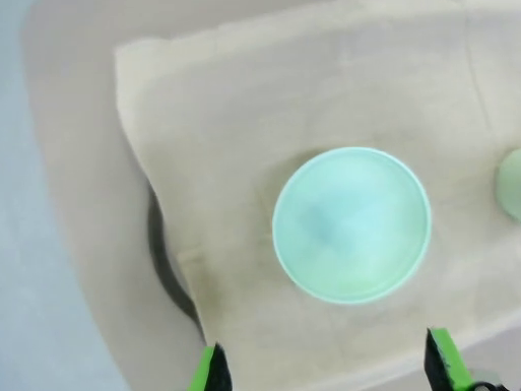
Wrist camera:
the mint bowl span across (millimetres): 118
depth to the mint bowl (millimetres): 296
